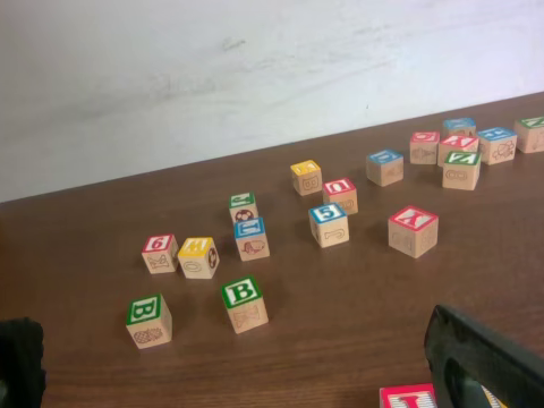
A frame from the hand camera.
Q: Trimming a strip off just one side edge, which side, right or left, would you crop to cut out the wooden cube seen at <411, 222> but keep the block seen at <246, 309>?
A: Right
Q: If the picture were flipped upside down, would the wooden cube seen at <411, 222> be below the block seen at <246, 309>?
A: Yes
Q: In an unmirrored copy of the camera image, which side of the wooden cube seen at <411, 222> would the block seen at <246, 309> appear on: right or left?
A: Left
